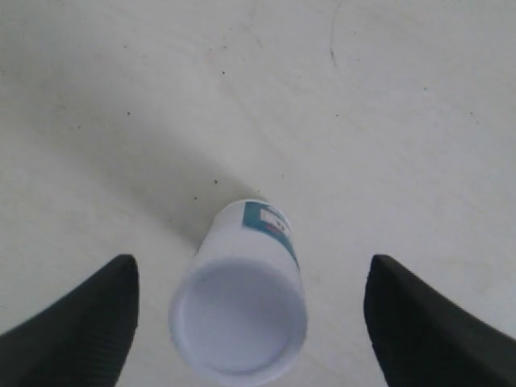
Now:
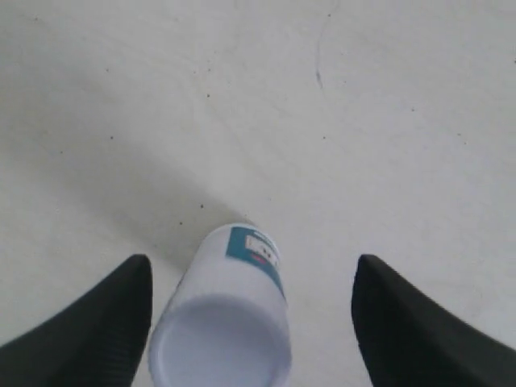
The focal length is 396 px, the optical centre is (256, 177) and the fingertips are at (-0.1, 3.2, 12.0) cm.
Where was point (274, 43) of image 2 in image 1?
[289, 20]
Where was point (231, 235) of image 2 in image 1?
[246, 208]
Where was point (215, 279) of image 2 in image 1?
[233, 245]
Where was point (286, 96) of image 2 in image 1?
[300, 74]
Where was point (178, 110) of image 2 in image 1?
[193, 87]
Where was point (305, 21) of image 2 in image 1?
out of view
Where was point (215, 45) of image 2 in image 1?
[230, 22]
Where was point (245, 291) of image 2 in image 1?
[263, 256]
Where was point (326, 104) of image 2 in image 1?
[339, 82]
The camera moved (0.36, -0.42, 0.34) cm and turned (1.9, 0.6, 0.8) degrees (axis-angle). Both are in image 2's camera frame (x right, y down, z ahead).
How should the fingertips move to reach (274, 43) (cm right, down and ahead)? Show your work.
Match in image 1: (289, 20)
Lens distortion: small
Without the rotation = (289, 20) rotated by (-1.9, -0.6, -0.8) degrees = (282, 35)
Shift in x = 282 - 274 = 8 px, too small to triangulate
Estimated depth ≈ 16.2 cm
Right of the camera = (x - centre x) × depth / focal length = (274 - 256) × 16.2 / 396 = 0.7 cm
Down from the camera = (y - centre y) × depth / focal length = (43 - 177) × 16.2 / 396 = -5.5 cm
From the fingertips = (right, down, depth) - fingertips = (0.7, -5.5, 16.2) - (-0.1, 3.2, 12.0) = (0.8, -8.7, 4.2) cm
Would closing now pinch that exact spot? no
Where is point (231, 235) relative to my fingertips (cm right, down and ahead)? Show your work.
Match in image 1: (246, 208)
Lens distortion: small, but there's too little parallax to triangulate reliably
Estimated depth ≈ 14.6 cm
Right of the camera = (x - centre x) × depth / focal length = (231 - 256) × 14.6 / 396 = -0.9 cm
Down from the camera = (y - centre y) × depth / focal length = (235 - 177) × 14.6 / 396 = 2.1 cm
From the fingertips = (right, down, depth) - fingertips = (-0.9, 2.1, 14.6) - (-0.1, 3.2, 12.0) = (-0.8, -1.1, 2.6) cm
Would closing now pinch that exact spot? no
